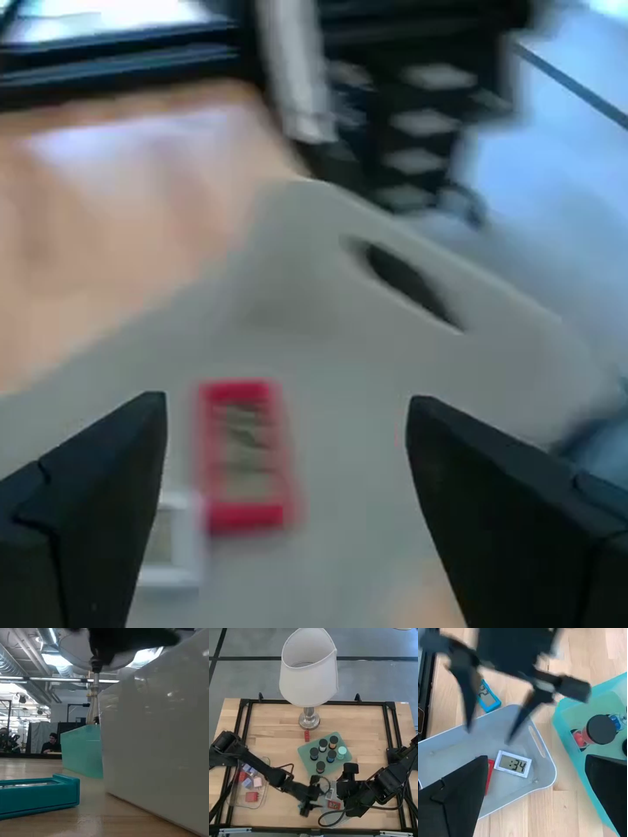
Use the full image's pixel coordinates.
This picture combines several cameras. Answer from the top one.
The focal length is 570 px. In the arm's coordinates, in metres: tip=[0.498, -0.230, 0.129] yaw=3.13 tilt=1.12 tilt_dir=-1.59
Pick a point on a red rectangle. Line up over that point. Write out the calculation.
Red rectangle: at (241, 456)
Spot straight below the gripper: (257, 620)
Offset right in the picture ≈ -0.006 m
Offset up in the picture ≈ 0.057 m
Picture right, in the arm's axes = (cos(yaw), sin(yaw)) = (cos(3.13), sin(3.13)) = (-1.000, 0.012)
Picture up, in the arm's axes = (-sin(yaw), cos(yaw)) = (-0.012, -1.000)
Move = offset right * picture right + offset up * picture up = -0.006 * (-1.000, 0.012) + 0.057 * (-0.012, -1.000) = (0.005, -0.057) m
Goal = tip + move = (0.498, -0.230) + (0.005, -0.057) = (0.503, -0.287) m
Length of the move = sqrt(0.005^2 + (-0.057)^2) = 0.057 m
Lined up before moving (within 0.02 m)? 0.057 >= 0.02, so no
